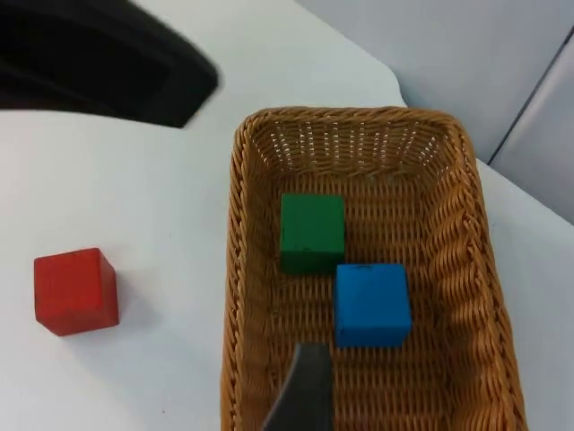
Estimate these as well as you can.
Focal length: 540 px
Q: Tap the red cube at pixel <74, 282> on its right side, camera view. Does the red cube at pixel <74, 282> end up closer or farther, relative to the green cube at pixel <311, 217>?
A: Farther
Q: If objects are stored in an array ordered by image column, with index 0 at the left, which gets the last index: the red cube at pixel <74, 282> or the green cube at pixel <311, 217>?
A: The green cube
